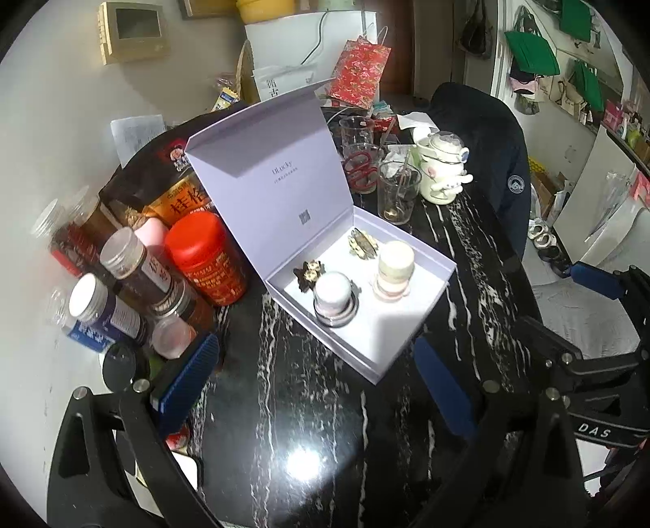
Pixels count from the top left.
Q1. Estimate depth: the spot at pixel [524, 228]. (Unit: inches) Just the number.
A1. 22.2

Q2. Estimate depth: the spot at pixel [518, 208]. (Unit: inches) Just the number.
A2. 20.9

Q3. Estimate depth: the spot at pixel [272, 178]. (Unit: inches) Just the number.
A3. 13.4

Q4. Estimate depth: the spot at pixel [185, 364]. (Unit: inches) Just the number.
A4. 3.3

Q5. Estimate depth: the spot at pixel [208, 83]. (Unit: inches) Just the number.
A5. 22.4

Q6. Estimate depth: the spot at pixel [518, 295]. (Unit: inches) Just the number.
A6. 14.6

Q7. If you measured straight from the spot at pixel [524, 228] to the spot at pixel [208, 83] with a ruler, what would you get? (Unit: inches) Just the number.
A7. 42.0

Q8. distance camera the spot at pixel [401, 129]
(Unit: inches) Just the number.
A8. 26.5

